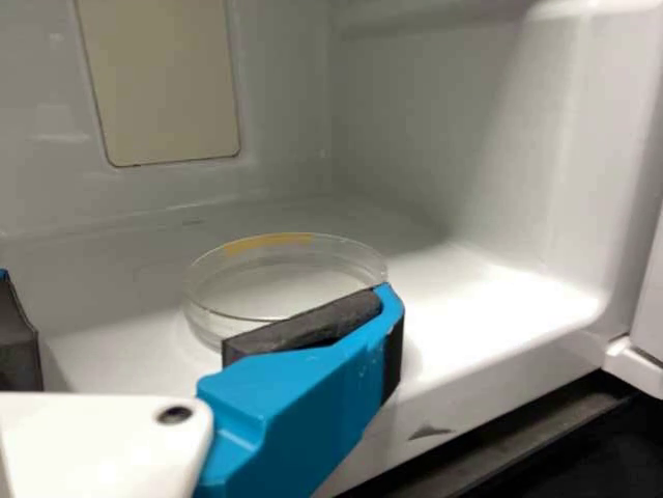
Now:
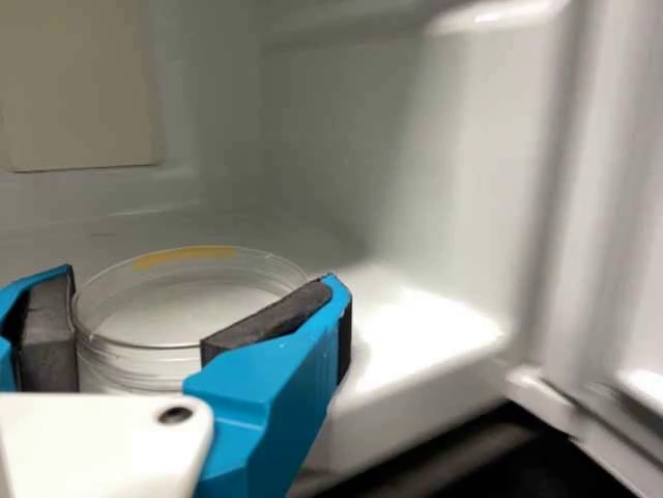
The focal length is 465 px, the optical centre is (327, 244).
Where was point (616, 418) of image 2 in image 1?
out of view
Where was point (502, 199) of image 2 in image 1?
[606, 177]
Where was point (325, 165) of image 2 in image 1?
[404, 151]
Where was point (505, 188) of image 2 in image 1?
[609, 166]
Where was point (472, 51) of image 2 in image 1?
[578, 35]
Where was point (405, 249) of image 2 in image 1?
[493, 230]
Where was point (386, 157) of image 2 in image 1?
[475, 140]
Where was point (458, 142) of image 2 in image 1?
[558, 123]
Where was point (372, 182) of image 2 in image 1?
[457, 165]
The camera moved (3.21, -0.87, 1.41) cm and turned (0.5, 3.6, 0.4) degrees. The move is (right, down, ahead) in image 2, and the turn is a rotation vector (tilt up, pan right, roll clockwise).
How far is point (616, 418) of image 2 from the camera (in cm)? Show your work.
In image 1: out of view, so can't triangulate
Estimated depth ≈ 16.6 cm
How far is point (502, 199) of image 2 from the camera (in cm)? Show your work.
In image 1: (606, 177)
Lens distortion: small
With the camera's turn undone = (606, 177) rotated by (-0.5, -3.6, -0.4) degrees = (567, 182)
Shift in x = 567 - 502 = 65 px
Pixels from centre = 567 - 327 = 240 px
Depth = (focal length · move right - pixels from centre · move ahead) / shift = (465 · 3.21 - 240 · 1.41) / 65 = (1492.65 - 338.4) / 65 = 1154.25 / 65 = 17.8 cm
